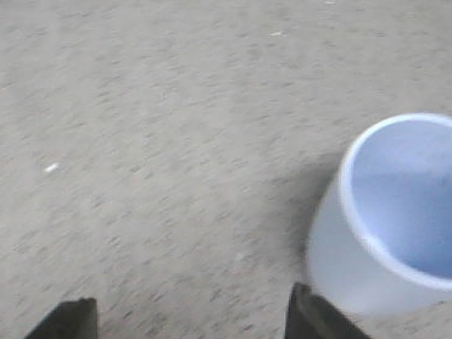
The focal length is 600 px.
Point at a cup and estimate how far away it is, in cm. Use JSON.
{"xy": [427, 215], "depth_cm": 30.4}
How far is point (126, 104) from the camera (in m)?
0.370
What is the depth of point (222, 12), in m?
0.407
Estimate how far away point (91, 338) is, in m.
0.113
